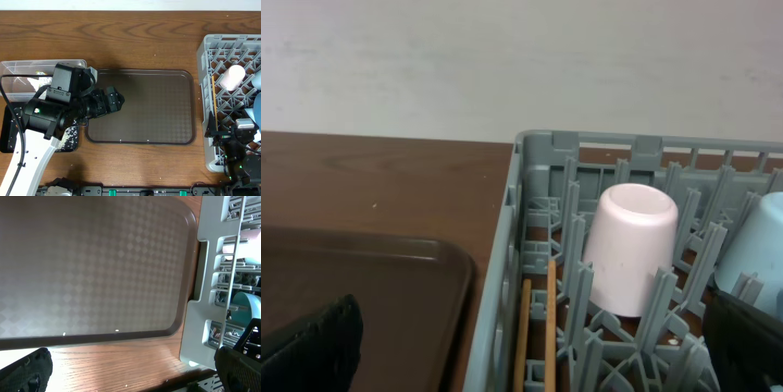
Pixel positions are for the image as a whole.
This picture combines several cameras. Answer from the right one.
The cup at [631, 245] width (inches)? Leave out the unit.

2.4

Measure how far the chopsticks at [551, 334] and the cup at [631, 245] are from each other. [inches] Leave out the unit.

3.5

What is the distance between the camera and the chopsticks at [551, 334] (inches)? Leave out the unit.

10.4

How far from the camera would you say the cup at [631, 245] is (inches)? Leave out the unit.

9.6

